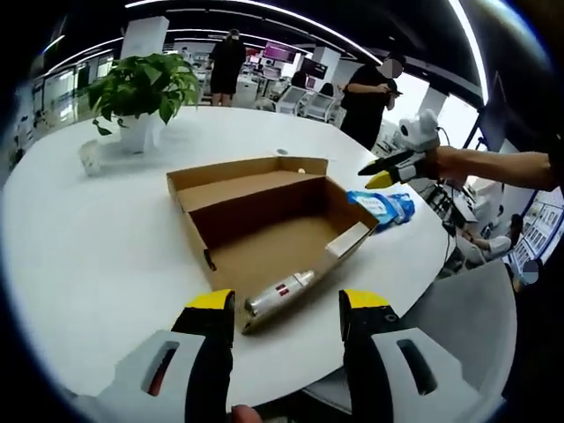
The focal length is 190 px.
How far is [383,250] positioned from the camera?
0.408 metres

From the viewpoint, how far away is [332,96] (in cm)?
290.1

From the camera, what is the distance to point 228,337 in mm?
74

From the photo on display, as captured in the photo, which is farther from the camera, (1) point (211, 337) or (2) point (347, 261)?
(2) point (347, 261)

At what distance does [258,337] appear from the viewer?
20.7 cm

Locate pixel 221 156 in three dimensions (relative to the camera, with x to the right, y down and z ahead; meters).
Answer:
(-0.197, -0.158, 0.506)

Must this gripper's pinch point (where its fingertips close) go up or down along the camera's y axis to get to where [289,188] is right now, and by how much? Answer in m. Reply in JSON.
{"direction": "up", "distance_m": 0.090}

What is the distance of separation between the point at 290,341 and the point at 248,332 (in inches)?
2.35

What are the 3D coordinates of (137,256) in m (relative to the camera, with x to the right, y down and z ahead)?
(-0.245, 0.075, 0.219)

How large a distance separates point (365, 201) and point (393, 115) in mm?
5425

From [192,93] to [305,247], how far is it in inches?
21.51

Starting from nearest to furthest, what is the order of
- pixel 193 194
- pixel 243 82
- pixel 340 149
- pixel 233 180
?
1. pixel 193 194
2. pixel 233 180
3. pixel 340 149
4. pixel 243 82

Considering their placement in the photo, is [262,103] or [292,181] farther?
[262,103]

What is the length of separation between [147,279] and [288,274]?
227mm

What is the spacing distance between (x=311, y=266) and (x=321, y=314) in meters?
0.088

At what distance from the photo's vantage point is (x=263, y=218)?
343 millimetres

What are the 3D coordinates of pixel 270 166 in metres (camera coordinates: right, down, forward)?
(-0.047, -0.112, 0.473)

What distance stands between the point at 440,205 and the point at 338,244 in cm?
266.8

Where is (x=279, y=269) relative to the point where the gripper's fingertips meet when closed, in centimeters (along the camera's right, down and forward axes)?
(-1.3, 4.6, 17.2)

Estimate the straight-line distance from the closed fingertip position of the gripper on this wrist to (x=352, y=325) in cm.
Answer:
6.3

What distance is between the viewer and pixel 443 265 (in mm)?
441

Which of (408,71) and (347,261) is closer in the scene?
(347,261)

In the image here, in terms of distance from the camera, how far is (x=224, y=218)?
27.0 centimetres

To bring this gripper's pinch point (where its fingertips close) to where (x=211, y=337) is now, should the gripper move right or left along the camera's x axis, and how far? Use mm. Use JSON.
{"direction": "left", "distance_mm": 31}

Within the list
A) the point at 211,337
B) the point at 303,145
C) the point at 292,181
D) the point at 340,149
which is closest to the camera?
the point at 211,337

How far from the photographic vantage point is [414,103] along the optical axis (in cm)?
367.2

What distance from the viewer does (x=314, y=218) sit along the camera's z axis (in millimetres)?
413
